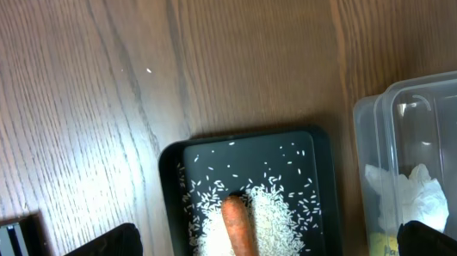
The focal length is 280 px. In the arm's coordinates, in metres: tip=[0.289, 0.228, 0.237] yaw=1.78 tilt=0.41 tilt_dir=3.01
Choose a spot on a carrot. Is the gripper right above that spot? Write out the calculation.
Carrot: pixel (234, 210)
Where the gripper would land: (237, 151)
Error right in the picture ≈ -0.004 m
Error up in the picture ≈ -0.064 m
Picture right, in the arm's axes = (cos(yaw), sin(yaw)) = (cos(1.78), sin(1.78)) = (-0.208, 0.978)
Picture up, in the arm's axes = (-sin(yaw), cos(yaw)) = (-0.978, -0.208)
Move = error right * picture right + error up * picture up = -0.004 * (-0.208, 0.978) + (-0.064) * (-0.978, -0.208) = (0.063, 0.009) m
Target = tip + move = (0.289, 0.228) + (0.063, 0.009) = (0.352, 0.237) m
Length of the move = sqrt(0.063^2 + 0.009^2) = 0.064 m
Lined up (within 0.02 m)? 0.064 >= 0.02, so no
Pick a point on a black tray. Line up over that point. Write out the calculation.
Black tray: pixel (255, 149)
Where the gripper would land: (237, 151)
Error right in the picture ≈ 0.021 m
Error up in the picture ≈ 0.003 m
Picture right, in the arm's axes = (cos(yaw), sin(yaw)) = (cos(1.78), sin(1.78)) = (-0.208, 0.978)
Picture up, in the arm's axes = (-sin(yaw), cos(yaw)) = (-0.978, -0.208)
Move = error right * picture right + error up * picture up = 0.021 * (-0.208, 0.978) + 0.003 * (-0.978, -0.208) = (-0.007, 0.020) m
Target = tip + move = (0.289, 0.228) + (-0.007, 0.020) = (0.282, 0.248) m
Length of the move = sqrt((-0.007)^2 + 0.020^2) = 0.021 m
Lined up before the move (within 0.02 m)? 0.021 >= 0.02, so no
